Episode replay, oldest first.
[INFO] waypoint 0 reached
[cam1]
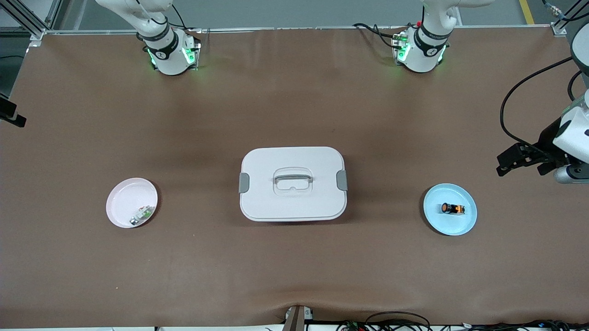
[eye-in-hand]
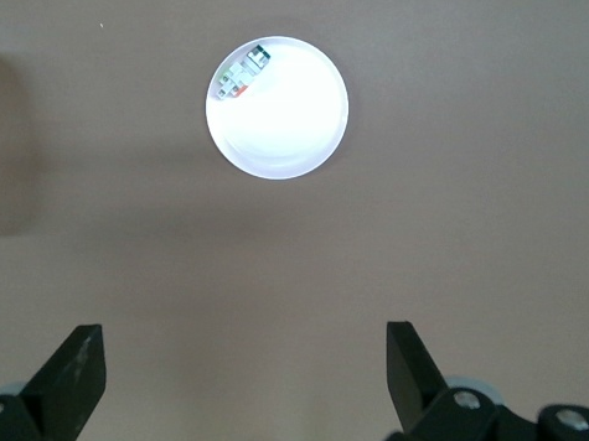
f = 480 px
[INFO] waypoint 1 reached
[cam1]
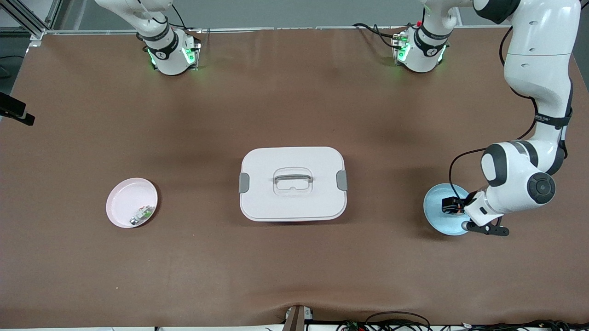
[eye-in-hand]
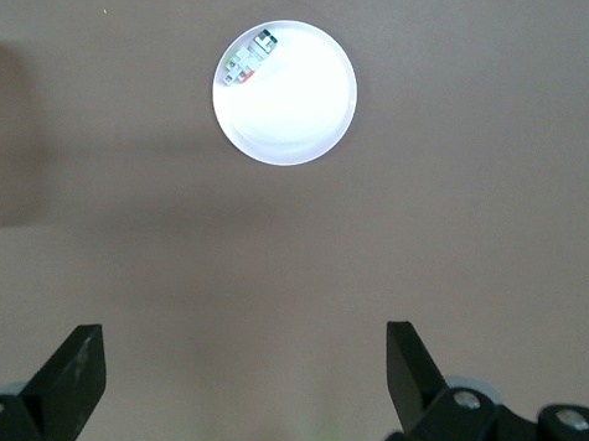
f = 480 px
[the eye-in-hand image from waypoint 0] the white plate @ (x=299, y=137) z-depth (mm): 640
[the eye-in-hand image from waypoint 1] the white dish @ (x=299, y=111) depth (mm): 631
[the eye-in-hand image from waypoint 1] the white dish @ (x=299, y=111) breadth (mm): 186
